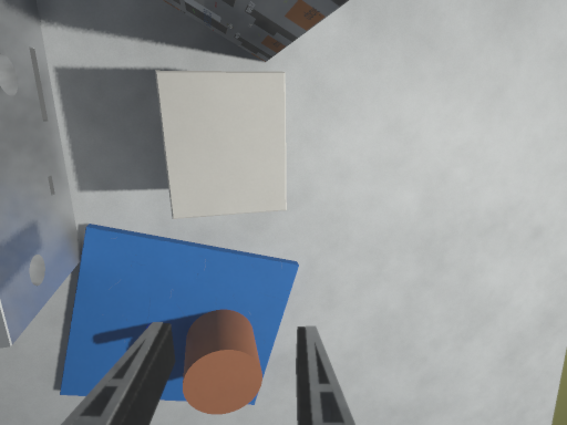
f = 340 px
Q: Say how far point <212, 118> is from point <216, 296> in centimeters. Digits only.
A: 15.1
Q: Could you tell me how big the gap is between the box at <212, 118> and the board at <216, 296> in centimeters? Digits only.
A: 3.9
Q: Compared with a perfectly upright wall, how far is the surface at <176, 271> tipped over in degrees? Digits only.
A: 90
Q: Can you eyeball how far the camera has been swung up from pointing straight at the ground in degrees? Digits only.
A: 21
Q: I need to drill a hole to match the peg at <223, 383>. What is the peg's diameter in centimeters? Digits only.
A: 5.4
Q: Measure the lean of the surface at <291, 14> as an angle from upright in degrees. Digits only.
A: 0
